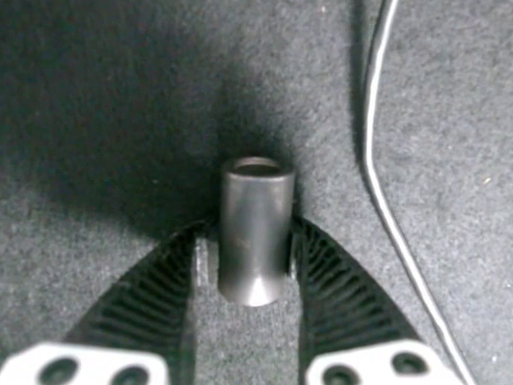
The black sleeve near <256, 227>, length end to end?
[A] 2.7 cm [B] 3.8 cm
B
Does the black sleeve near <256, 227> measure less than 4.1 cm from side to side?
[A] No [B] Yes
B
